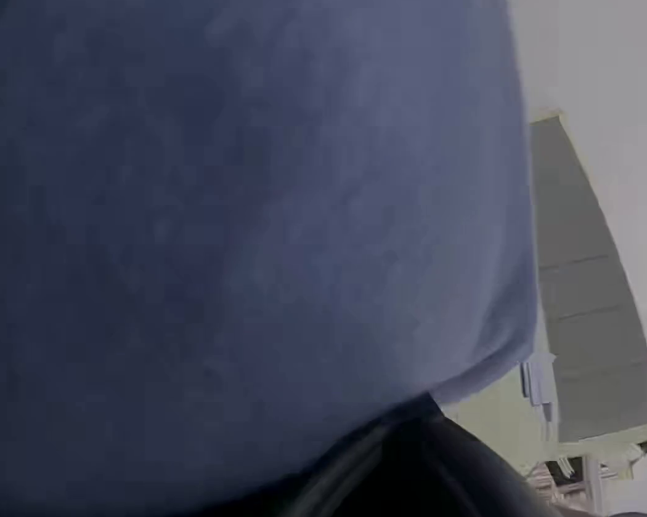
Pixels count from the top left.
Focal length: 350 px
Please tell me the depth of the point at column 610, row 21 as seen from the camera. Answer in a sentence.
In this image, the depth of the point at column 610, row 21 is roughly 28.6 inches.
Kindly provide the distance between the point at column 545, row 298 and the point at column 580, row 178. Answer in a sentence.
Measured point to point, the point at column 545, row 298 and the point at column 580, row 178 are 18.0 inches apart.
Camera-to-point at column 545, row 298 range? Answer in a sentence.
The scene depth at the point at column 545, row 298 is 32.1 inches.
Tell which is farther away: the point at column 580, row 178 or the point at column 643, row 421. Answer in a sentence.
For the point at column 580, row 178 versus the point at column 643, row 421, the deeper object is the point at column 580, row 178.
